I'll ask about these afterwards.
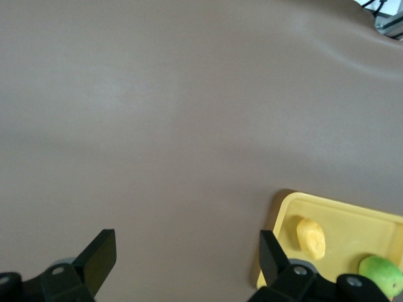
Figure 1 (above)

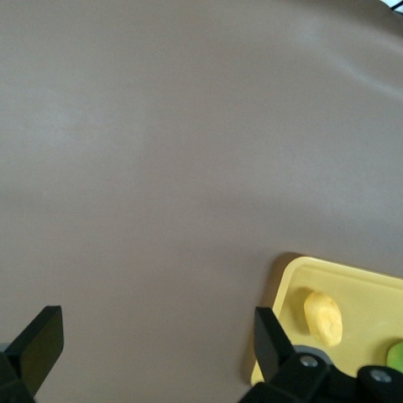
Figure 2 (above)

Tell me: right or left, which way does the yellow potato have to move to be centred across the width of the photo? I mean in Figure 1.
Left.
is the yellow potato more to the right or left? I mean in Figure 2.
Right.
